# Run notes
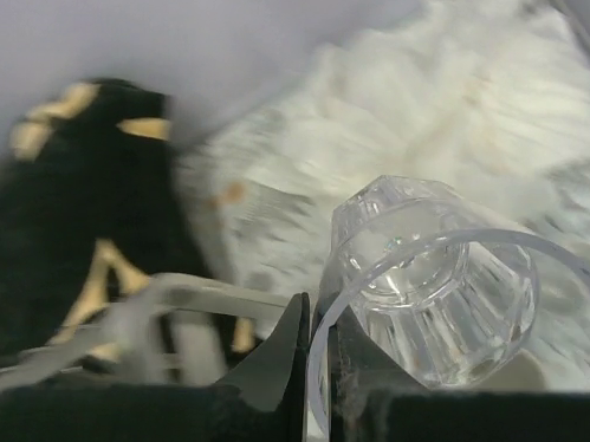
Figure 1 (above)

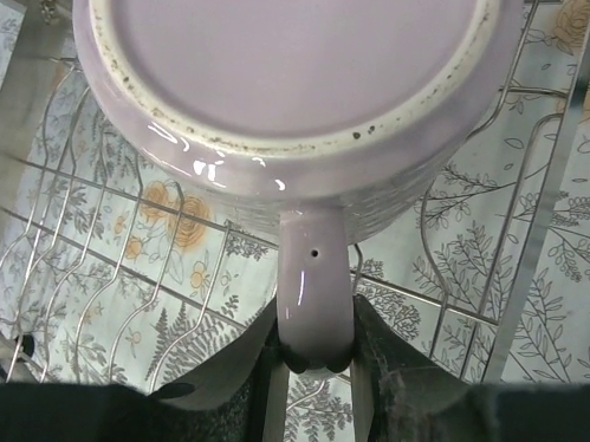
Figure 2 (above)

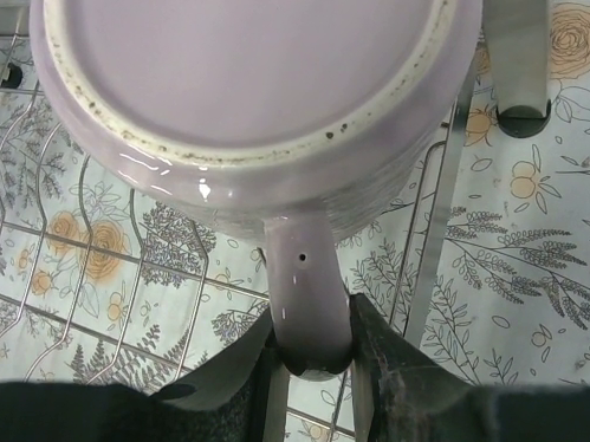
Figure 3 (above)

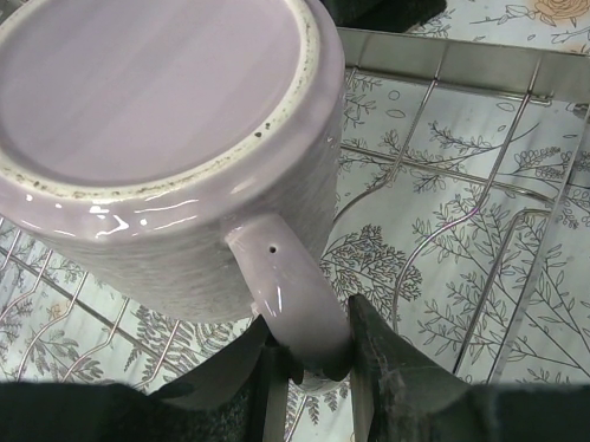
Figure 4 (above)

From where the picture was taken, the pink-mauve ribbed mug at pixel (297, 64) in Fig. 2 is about 0.096 m away.
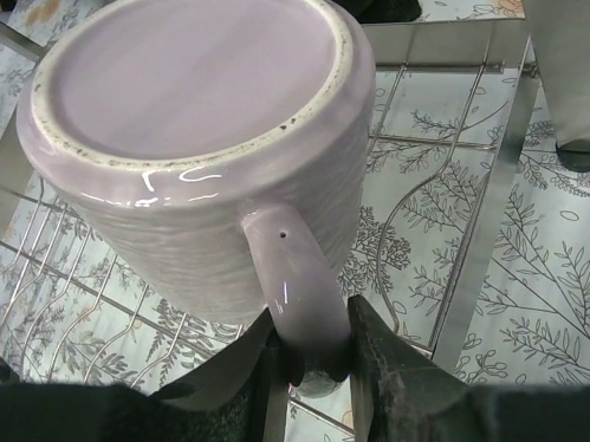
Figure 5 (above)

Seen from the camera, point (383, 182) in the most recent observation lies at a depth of 0.259 m.
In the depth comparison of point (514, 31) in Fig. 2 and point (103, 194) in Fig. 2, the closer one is point (514, 31) in Fig. 2.
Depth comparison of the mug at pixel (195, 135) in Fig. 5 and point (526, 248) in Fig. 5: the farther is point (526, 248) in Fig. 5.
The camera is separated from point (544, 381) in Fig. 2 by 0.181 m.
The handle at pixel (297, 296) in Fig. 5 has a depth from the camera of 0.102 m.
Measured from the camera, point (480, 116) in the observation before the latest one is 0.225 m away.
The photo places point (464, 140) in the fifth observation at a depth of 0.242 m.
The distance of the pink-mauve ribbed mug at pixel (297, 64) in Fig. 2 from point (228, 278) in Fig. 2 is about 0.209 m.
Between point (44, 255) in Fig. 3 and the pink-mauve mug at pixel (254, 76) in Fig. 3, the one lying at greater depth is point (44, 255) in Fig. 3.
